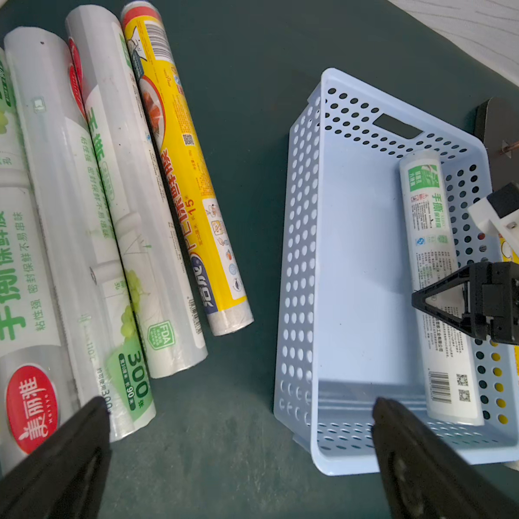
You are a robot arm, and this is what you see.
(1) If the image were mistakenly rotated 180 degrees, which side of centre would the white roll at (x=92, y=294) land on, left or right? Return JSON.
Solution: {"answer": "right"}
(2) If this photo were flipped top to bottom, which half would the white roll appear in, right or left? Return JSON.
Solution: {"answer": "left"}
